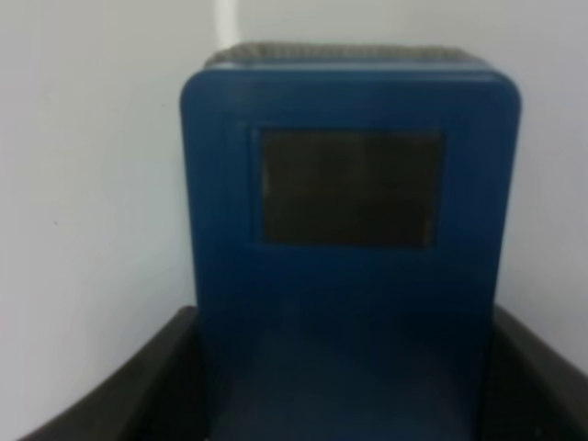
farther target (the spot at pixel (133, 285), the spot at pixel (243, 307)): the spot at pixel (133, 285)
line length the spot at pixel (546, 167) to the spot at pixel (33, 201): 114 mm
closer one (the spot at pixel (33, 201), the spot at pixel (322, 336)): the spot at pixel (322, 336)
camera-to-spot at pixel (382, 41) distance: 115 mm
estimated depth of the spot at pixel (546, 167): 119 mm
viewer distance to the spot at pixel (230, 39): 116 mm
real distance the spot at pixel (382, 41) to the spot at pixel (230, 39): 31 mm
